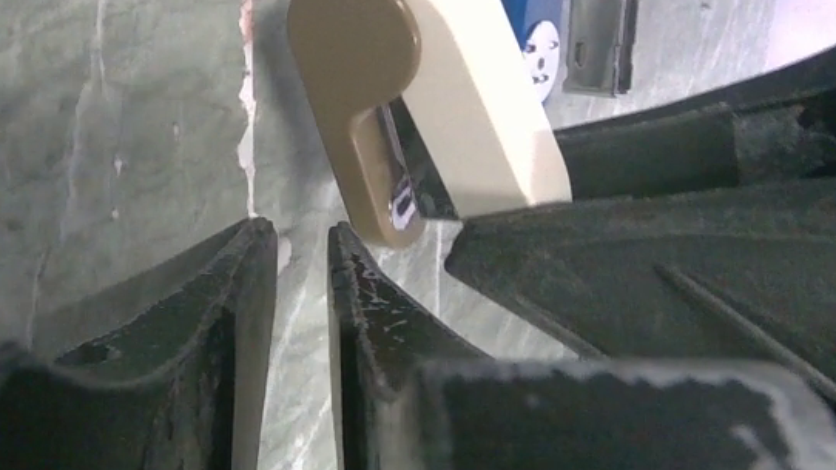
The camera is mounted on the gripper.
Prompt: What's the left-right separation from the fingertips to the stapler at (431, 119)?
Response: 2.4 centimeters right

